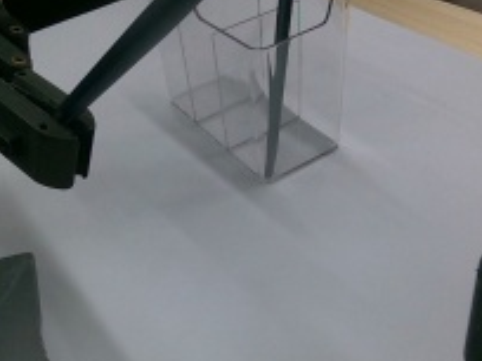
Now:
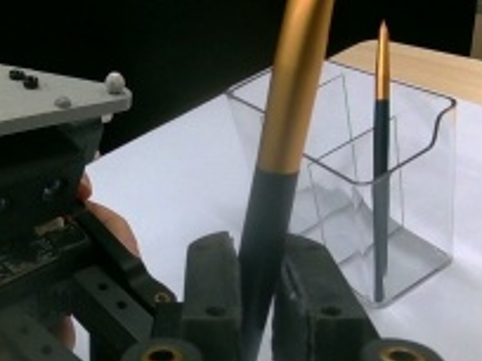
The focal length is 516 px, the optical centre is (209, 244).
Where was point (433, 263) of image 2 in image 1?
[321, 149]
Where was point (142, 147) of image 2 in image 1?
[59, 33]
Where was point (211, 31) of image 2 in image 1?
out of view
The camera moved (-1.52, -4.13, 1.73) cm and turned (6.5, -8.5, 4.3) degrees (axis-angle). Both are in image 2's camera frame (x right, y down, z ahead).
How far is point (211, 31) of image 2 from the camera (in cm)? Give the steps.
Same point in image 1: out of view, so can't triangulate
Estimated depth ≈ 91.8 cm
